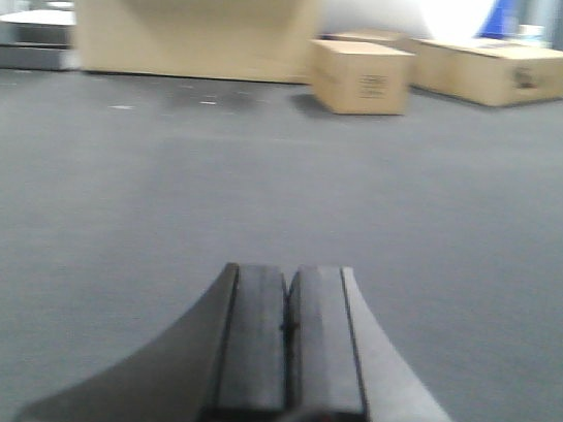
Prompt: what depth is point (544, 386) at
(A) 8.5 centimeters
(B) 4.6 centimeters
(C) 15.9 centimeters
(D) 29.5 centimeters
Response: (D) 29.5 centimeters

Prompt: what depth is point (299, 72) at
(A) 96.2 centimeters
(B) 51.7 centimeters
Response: (A) 96.2 centimeters

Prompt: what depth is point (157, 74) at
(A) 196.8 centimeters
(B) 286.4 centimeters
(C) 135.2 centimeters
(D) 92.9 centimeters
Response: (D) 92.9 centimeters

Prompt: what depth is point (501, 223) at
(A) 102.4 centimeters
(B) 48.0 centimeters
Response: (B) 48.0 centimeters

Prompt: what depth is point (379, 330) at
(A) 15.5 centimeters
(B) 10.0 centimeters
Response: (B) 10.0 centimeters

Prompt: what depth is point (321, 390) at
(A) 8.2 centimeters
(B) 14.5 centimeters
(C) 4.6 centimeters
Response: (A) 8.2 centimeters

